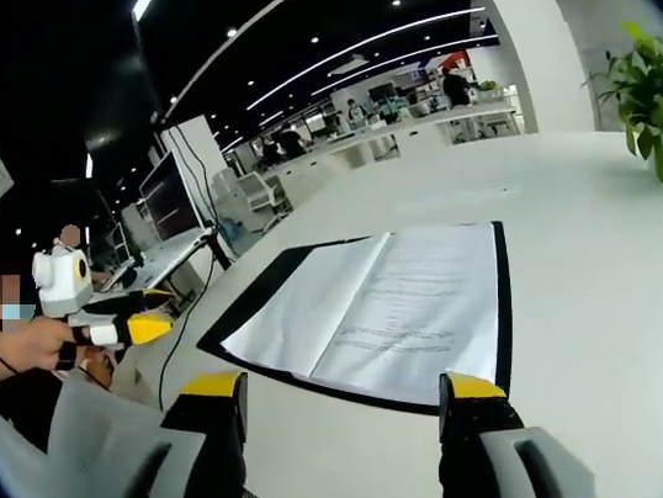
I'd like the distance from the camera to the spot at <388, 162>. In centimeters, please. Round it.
108
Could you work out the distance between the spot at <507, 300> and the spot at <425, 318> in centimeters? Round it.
10
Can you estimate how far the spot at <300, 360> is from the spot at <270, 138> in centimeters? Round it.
561
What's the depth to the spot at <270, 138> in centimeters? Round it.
514
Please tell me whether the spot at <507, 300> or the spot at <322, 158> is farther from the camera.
spot at <322, 158>
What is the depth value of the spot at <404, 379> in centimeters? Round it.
20
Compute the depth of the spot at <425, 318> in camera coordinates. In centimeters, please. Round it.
26
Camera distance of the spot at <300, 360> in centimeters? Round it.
28
